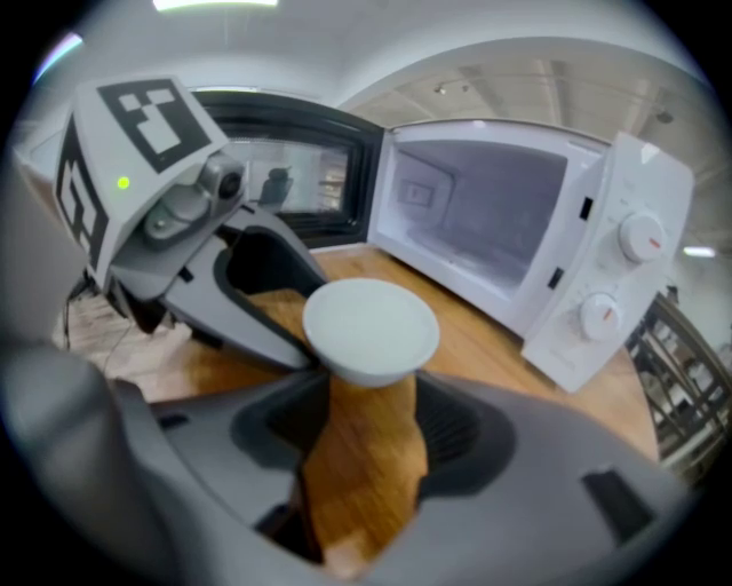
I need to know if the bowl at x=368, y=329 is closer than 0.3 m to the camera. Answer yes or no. Yes.
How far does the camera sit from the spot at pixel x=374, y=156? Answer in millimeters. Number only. 270
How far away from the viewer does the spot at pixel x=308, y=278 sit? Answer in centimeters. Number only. 14.7
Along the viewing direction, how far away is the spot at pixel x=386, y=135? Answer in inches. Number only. 10.0
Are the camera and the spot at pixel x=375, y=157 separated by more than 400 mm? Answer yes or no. No.
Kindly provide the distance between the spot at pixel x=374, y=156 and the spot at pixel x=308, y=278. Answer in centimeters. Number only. 27.3
